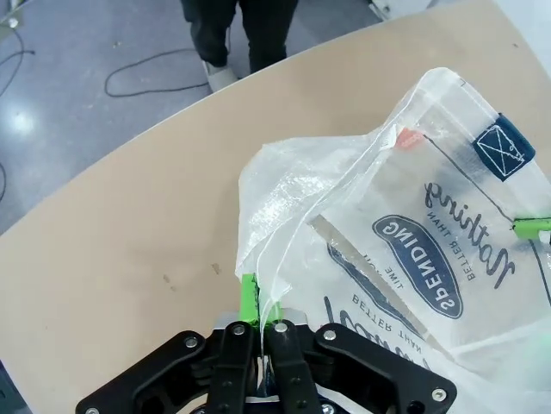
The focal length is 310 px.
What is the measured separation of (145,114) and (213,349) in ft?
4.566

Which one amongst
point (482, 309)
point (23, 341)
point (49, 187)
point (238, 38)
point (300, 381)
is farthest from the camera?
point (238, 38)

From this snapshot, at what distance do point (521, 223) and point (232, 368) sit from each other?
0.878 ft

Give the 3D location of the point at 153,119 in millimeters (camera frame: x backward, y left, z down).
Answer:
(-1277, 540, -408)

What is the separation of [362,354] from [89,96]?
1623 millimetres

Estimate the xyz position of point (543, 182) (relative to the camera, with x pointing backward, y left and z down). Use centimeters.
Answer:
(-16.3, -19.2, -2.1)

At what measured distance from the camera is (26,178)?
3.876ft

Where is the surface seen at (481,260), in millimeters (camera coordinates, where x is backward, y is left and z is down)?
(-245, -193, 45)

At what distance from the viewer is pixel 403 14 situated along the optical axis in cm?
145.2

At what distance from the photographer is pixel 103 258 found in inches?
13.24

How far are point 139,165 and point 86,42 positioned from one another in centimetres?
155.2

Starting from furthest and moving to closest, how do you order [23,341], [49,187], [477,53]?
[49,187] → [477,53] → [23,341]

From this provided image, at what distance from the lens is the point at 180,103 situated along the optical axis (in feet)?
4.262

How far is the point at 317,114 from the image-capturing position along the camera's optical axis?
0.391m

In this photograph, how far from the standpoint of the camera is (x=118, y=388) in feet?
0.236

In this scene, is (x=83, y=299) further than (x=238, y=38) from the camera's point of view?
No

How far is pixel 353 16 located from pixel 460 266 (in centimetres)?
174.1

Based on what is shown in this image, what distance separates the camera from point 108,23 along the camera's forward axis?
4.398 feet

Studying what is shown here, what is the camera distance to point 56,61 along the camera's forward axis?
1.279 m

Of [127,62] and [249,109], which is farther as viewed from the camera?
[127,62]

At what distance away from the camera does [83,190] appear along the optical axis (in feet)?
1.128

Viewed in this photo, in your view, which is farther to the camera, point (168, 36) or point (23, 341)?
point (168, 36)

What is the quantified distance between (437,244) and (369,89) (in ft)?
0.826
